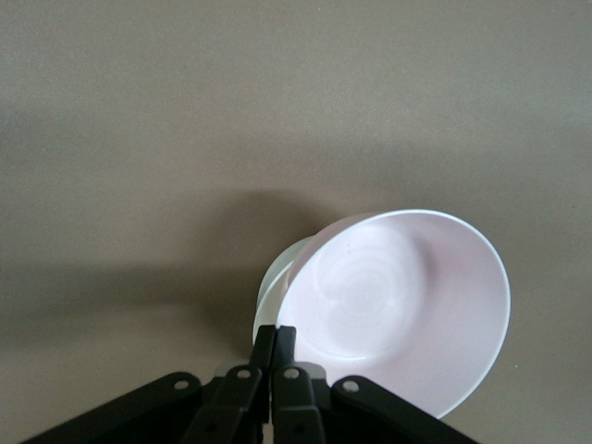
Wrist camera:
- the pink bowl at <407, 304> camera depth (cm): 21.3
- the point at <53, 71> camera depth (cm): 17.8
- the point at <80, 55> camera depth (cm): 17.9
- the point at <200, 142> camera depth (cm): 20.6
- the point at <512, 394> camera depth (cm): 33.8
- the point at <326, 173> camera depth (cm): 23.2
